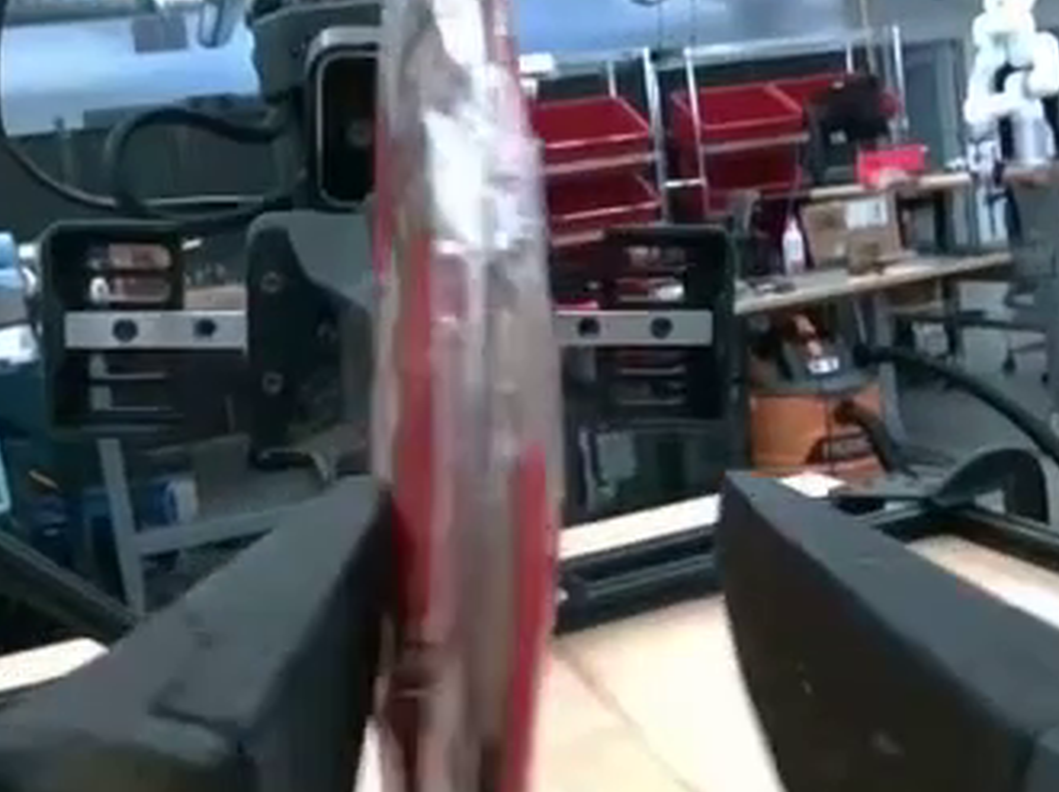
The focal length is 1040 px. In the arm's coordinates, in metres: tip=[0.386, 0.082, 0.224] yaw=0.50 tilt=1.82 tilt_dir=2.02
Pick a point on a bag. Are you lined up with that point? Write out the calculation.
Bag: at (460, 399)
Going straight down, the gripper lands at: (546, 509)
Gap right in the image ≈ -0.006 m
Gap up in the image ≈ -0.014 m, ignoring height (the point only appears above the landing spot because of the viewpoint)
Image right, in the arm's axes = (cos(yaw), sin(yaw)) = (cos(0.50), sin(0.50)) = (0.878, 0.479)
Image up, in the arm's axes = (-sin(yaw), cos(yaw)) = (-0.479, 0.878)
Move = gap right × image right + gap up × image up = -0.006 × (0.878, 0.479) + (-0.014) × (-0.479, 0.878) = (0.001, -0.015) m
Goal = tip + move = (0.386, 0.082) + (0.001, -0.015) = (0.387, 0.067) m
Distance to move = √(0.001² + (-0.015)²) = 0.015 m
Lined up (within 0.02 m)? 0.015 < 0.02, so yes
